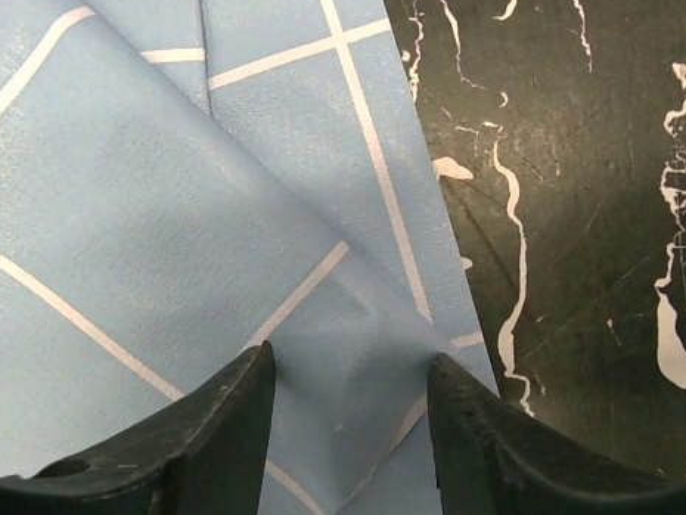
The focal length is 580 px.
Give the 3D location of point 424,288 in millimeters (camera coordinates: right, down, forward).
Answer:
(21, 8, 149)

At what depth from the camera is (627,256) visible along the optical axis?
0.487ft

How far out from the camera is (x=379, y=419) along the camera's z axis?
0.150 meters

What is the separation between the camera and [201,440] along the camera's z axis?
0.284ft

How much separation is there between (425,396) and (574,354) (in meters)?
0.041

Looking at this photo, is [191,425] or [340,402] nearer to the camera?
[191,425]

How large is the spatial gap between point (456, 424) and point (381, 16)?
0.325 feet

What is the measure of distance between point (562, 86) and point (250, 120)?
0.079 metres

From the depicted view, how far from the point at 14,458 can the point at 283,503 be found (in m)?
0.072

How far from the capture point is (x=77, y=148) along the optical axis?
5.61 inches

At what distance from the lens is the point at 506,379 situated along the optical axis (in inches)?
5.95

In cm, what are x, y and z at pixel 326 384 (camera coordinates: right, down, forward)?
(-0.4, 3.3, 14.9)

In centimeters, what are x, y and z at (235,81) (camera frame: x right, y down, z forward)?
(-2.7, -4.3, 14.7)

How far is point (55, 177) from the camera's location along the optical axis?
14.2 centimetres

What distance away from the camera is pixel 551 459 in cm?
7.8

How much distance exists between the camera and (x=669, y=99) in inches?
5.74

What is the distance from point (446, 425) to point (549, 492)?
58 mm

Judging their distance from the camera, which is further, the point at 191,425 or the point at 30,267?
the point at 30,267

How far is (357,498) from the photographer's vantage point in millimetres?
151

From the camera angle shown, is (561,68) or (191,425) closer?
(191,425)

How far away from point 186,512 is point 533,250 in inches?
4.24
